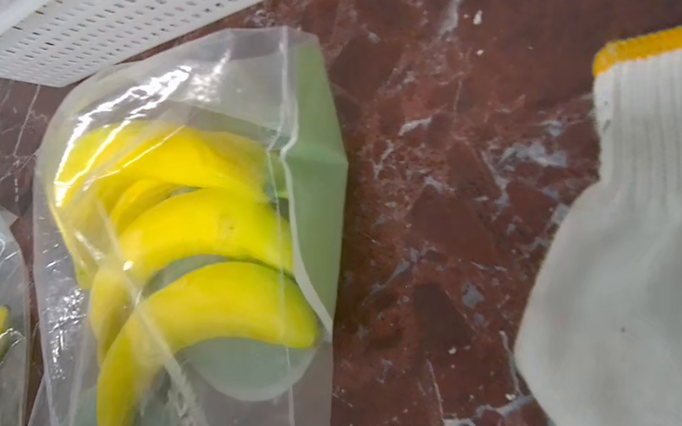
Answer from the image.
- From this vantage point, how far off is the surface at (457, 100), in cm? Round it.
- 23 centimetres
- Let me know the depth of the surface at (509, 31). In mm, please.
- 228 millimetres
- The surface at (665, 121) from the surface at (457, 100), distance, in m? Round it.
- 0.07 metres
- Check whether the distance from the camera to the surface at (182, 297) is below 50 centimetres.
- yes
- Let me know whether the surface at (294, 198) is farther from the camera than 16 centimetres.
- yes
